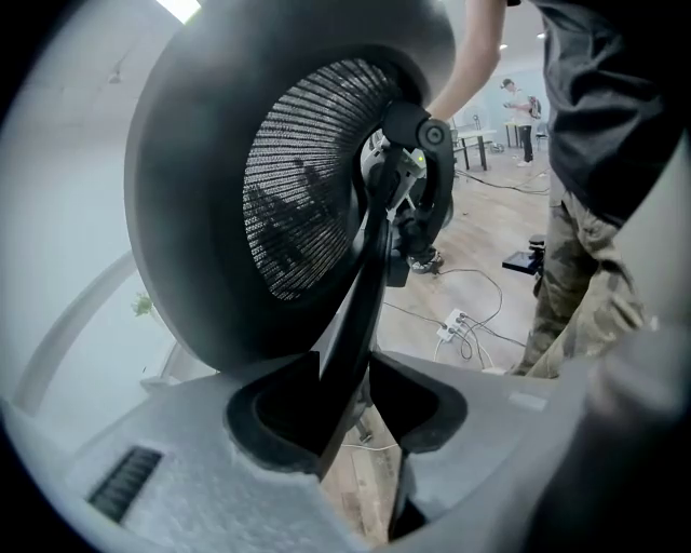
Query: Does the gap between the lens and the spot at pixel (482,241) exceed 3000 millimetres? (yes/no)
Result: no
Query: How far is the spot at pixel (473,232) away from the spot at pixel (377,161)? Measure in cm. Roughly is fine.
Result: ~162 centimetres
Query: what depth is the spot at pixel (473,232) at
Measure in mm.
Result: ~1347 millimetres
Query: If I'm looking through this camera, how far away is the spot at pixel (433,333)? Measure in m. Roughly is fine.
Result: ~0.92 metres
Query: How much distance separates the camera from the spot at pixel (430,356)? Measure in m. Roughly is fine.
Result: ~0.83 metres
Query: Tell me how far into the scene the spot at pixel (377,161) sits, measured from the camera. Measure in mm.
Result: ~270 millimetres
